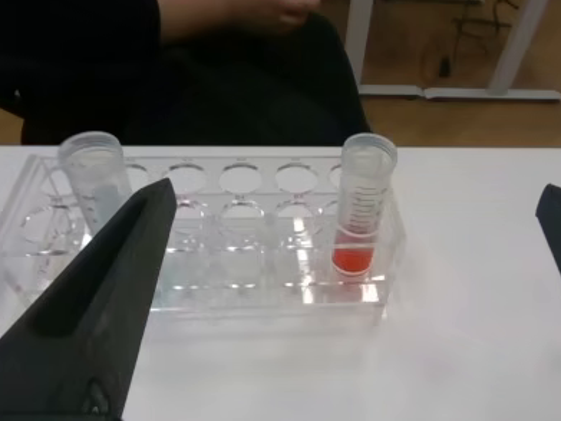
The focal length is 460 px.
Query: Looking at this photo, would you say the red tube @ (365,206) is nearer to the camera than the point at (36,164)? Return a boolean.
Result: true
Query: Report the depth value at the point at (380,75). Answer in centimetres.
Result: approximately 187.9 cm
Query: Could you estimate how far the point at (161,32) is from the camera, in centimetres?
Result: approximately 64.9 cm
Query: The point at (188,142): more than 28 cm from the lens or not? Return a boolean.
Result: true
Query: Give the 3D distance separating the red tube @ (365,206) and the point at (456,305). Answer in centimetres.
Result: approximately 12.2 cm
